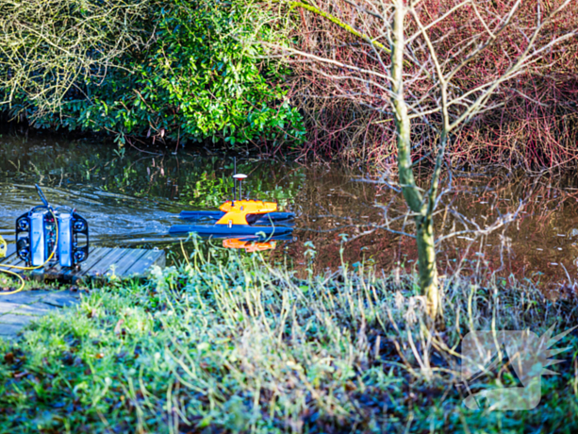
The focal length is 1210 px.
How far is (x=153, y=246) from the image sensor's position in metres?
15.0

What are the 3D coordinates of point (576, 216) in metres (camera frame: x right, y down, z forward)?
(4.31, -0.01, 18.19)

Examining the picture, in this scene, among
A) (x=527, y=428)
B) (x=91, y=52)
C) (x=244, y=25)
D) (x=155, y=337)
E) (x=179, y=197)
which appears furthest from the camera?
(x=91, y=52)

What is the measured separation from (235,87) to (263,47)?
64.5 inches

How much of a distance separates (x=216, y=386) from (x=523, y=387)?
163 cm

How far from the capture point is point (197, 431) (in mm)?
5799

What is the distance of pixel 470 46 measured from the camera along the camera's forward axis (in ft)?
80.1

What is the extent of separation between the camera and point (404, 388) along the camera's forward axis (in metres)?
6.54

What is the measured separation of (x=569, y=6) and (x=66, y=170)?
35.4 ft

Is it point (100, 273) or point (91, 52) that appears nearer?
point (100, 273)

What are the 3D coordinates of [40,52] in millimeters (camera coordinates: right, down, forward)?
(-5724, -3784, 27793)

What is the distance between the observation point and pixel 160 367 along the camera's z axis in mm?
6925

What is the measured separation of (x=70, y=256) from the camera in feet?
34.6

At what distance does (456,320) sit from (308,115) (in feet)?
74.3

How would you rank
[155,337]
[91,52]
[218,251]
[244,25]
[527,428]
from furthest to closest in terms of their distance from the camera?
[91,52]
[244,25]
[218,251]
[155,337]
[527,428]

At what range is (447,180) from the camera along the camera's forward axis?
23.1 m

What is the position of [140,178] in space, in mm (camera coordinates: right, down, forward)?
(-2946, -760, 24070)

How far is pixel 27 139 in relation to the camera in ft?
115

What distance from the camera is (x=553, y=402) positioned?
239 inches

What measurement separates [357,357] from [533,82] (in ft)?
55.6

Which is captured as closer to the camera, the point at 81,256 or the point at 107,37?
the point at 81,256

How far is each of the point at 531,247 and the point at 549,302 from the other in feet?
17.5

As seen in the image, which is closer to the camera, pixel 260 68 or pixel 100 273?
pixel 100 273
